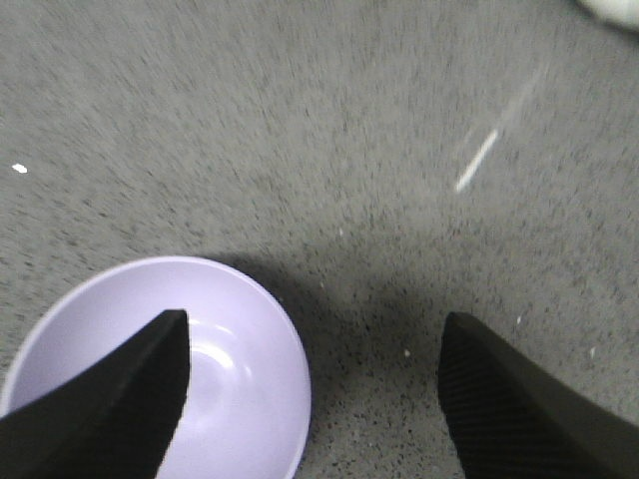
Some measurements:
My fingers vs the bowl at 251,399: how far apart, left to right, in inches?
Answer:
Left: 1.4 in
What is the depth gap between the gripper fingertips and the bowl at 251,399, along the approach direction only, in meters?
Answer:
0.109 m
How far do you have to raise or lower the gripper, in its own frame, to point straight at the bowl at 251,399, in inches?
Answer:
Down: 4.3 in
